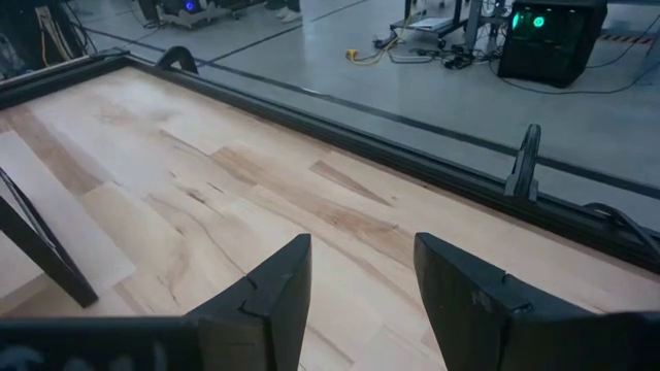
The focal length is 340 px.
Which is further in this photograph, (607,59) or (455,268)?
(607,59)

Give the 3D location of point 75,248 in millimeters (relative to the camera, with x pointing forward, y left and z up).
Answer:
(299, 231, -56)

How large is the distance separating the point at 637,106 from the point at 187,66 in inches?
97.70

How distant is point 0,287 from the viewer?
0.214 metres

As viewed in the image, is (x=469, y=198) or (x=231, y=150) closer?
(x=469, y=198)

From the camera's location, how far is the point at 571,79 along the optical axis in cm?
222.4

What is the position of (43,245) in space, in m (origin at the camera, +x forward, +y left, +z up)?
(0.206, 0.179, -0.037)

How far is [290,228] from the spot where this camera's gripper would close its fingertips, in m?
0.192

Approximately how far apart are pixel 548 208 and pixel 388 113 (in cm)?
198.8

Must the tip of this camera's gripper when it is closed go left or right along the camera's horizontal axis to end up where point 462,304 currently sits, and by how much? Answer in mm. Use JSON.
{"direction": "right", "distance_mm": 19}

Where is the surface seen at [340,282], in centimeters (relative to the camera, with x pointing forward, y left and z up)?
(24.9, -0.7, -7.2)

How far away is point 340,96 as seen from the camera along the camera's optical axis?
7.978 ft

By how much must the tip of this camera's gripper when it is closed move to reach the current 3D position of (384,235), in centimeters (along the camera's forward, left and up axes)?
(17.0, -3.4, -2.2)

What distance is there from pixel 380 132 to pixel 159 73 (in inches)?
60.52

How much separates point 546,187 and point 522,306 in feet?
5.712

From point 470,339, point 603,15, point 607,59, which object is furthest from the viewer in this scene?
point 607,59

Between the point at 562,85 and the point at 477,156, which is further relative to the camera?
the point at 562,85

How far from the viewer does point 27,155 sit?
1.426 ft

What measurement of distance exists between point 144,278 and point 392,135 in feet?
5.956

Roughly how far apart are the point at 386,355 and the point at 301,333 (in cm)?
13.9

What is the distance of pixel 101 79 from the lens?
2.069 feet

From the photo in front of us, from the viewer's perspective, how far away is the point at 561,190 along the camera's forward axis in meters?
1.492

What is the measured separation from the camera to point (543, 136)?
5.978 feet

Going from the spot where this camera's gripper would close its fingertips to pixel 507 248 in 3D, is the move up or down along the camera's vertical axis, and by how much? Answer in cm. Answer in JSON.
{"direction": "down", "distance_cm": 3.0}

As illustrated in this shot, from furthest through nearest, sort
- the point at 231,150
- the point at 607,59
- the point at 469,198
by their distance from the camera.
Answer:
1. the point at 607,59
2. the point at 231,150
3. the point at 469,198

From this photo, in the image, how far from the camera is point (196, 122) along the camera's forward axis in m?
0.464

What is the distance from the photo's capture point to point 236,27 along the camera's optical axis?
414.6 centimetres
